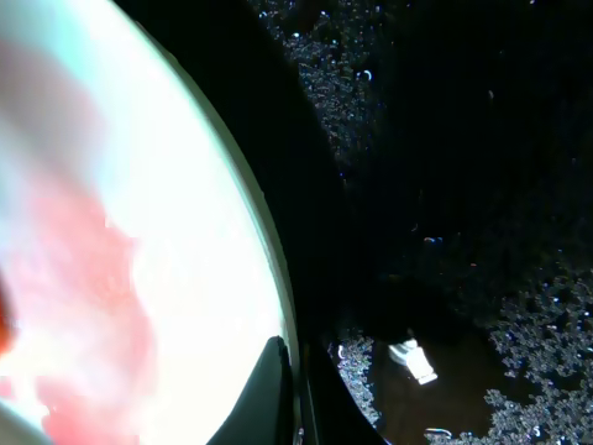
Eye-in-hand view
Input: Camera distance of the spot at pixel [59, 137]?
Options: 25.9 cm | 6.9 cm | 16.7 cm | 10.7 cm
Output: 10.7 cm
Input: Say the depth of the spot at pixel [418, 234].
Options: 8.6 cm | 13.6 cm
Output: 8.6 cm
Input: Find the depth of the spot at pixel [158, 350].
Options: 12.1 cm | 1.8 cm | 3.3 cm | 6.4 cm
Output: 12.1 cm
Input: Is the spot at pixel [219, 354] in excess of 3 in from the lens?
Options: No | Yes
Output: Yes
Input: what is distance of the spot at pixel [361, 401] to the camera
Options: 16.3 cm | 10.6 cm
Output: 10.6 cm
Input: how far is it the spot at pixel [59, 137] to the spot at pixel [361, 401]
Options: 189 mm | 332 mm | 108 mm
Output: 108 mm
